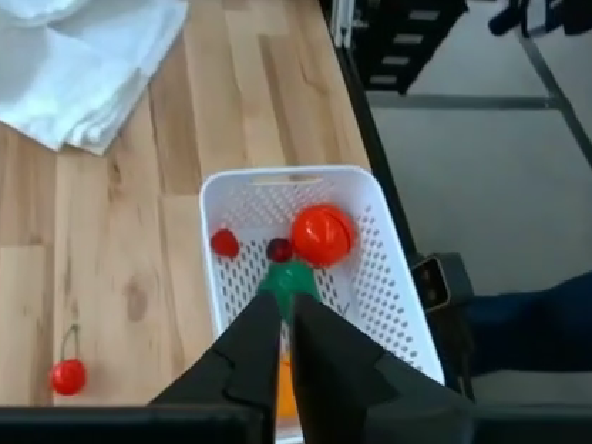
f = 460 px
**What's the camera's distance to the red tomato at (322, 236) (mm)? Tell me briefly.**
394 mm.

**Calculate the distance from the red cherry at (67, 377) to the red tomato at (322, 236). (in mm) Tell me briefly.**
~226 mm

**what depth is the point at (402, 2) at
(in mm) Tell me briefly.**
Looks like 670 mm.

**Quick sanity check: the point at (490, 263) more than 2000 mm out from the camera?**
No.

